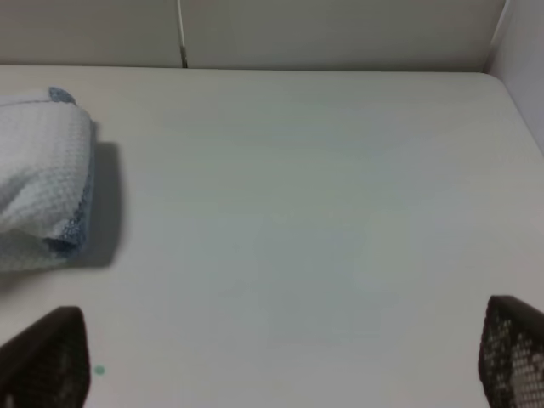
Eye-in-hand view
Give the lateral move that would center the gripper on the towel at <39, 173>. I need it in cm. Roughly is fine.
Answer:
Around 18 centimetres to the left.
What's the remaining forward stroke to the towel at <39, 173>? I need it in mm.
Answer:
308 millimetres from the fingertips.
